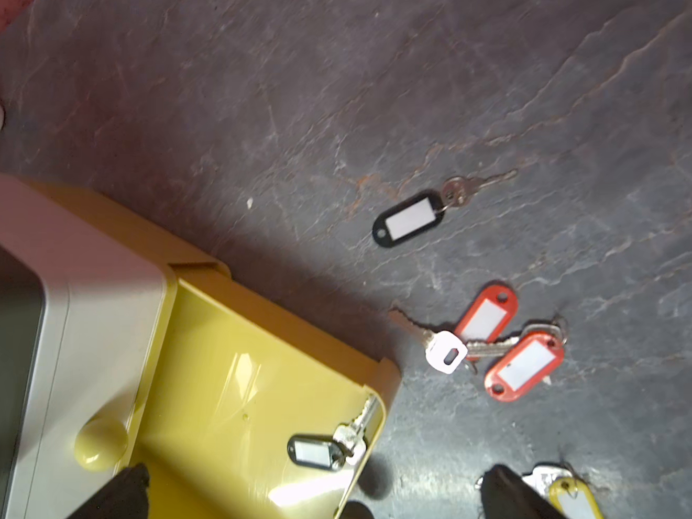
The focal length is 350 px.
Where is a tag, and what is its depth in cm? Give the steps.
Location: (536, 354)
Edge pixels: (491, 395), (556, 338)
Size in pixels = √((556 - 491)² + (395 - 338)²) = 86 px
Physical size ≈ 4.9 cm
Depth = focal length · physical size / size in pixels = 350 · 4.9 / 86 = 19.9 cm
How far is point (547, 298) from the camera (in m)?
0.206
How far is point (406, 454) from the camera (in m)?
0.246
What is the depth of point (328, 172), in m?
0.257
